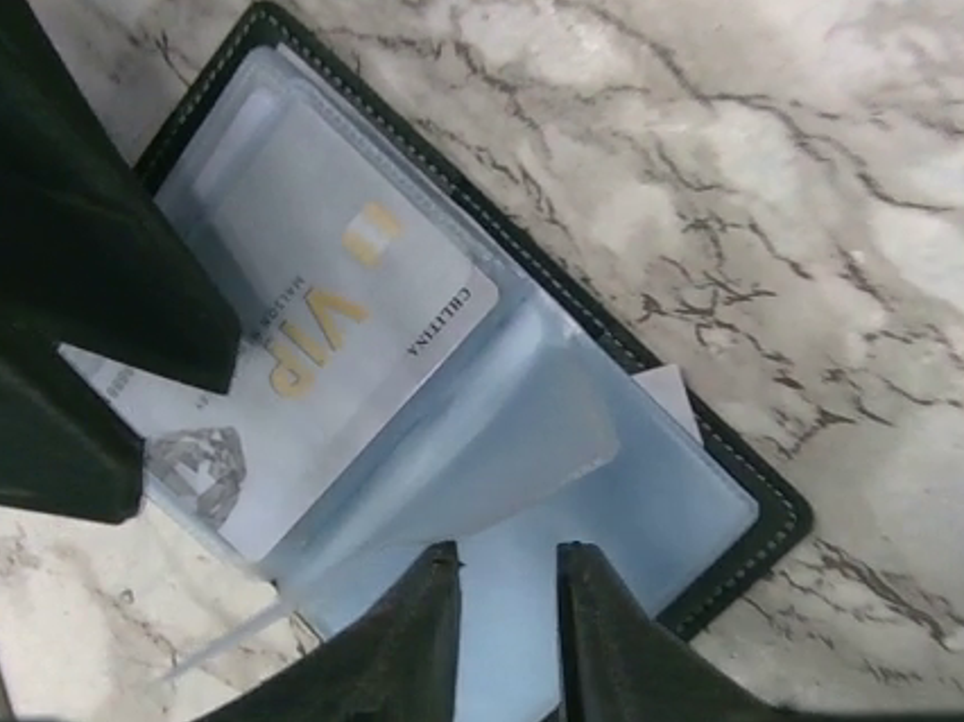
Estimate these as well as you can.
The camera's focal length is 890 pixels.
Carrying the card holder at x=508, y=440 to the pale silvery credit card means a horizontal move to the left in the frame.
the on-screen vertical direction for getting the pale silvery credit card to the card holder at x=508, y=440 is down
